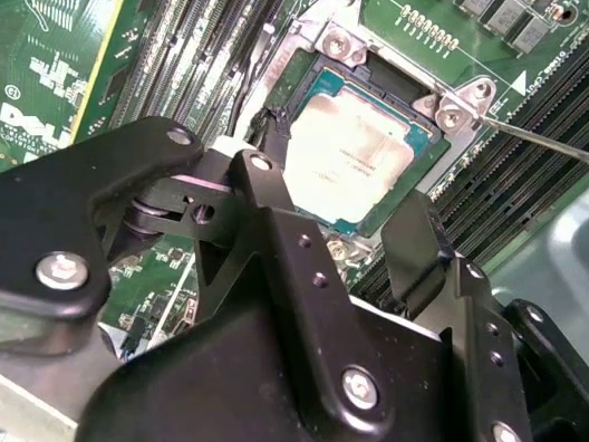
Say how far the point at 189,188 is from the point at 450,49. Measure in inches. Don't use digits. four inches
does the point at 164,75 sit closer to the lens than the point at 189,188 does no
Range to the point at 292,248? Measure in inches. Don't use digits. three inches
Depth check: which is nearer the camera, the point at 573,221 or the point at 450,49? the point at 450,49
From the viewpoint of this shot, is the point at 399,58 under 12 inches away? yes
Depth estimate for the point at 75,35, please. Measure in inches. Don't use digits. six inches
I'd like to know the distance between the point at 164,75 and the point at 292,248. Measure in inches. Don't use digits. four inches
